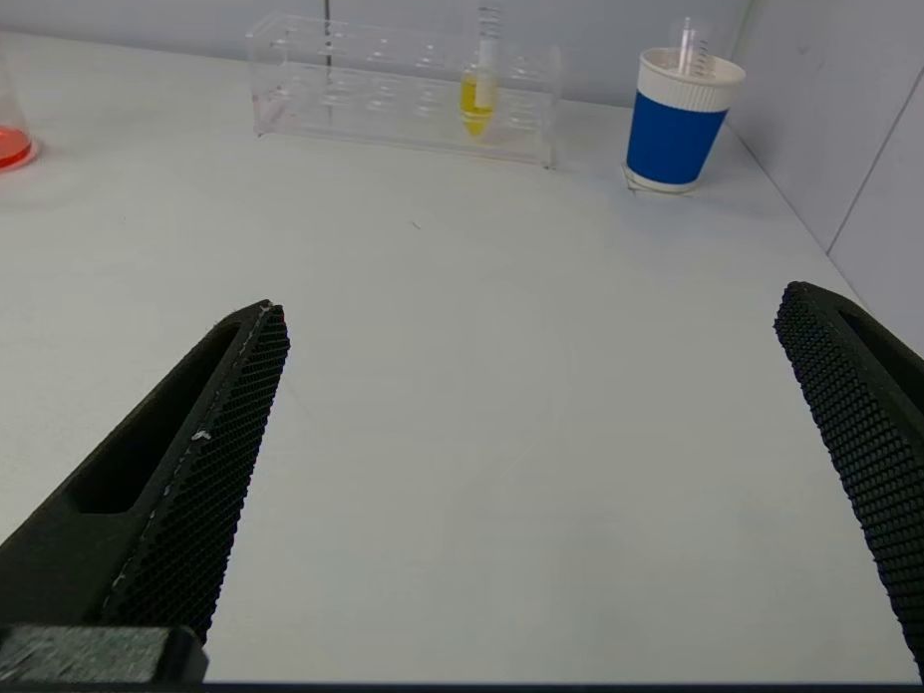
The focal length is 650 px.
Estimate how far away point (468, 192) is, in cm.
47.2
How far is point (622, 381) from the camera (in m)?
0.330
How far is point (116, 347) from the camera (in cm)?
30.6
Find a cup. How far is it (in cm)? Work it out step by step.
Position in the image: (682, 101)
Opposite edges: (663, 191), (691, 74)
Span in pixels = √((691 − 663)² + (191 − 74)²) = 120 px
Real span ≈ 8.9 cm
Depth = focal length × real span / span in pixels = 650 × 8.9 / 120 = 48.2 cm
